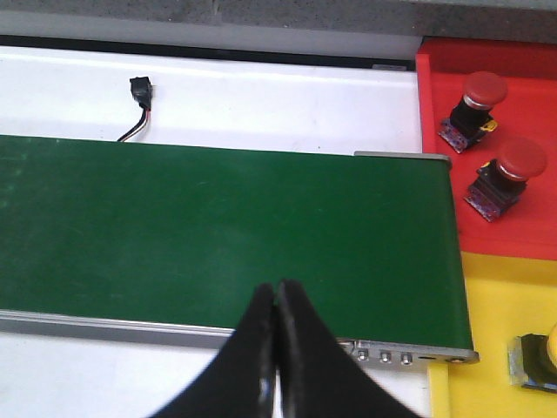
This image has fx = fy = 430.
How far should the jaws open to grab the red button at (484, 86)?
1.4 inches
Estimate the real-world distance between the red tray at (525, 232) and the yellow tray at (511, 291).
2.3 inches
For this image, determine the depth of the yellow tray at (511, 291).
14.2 inches
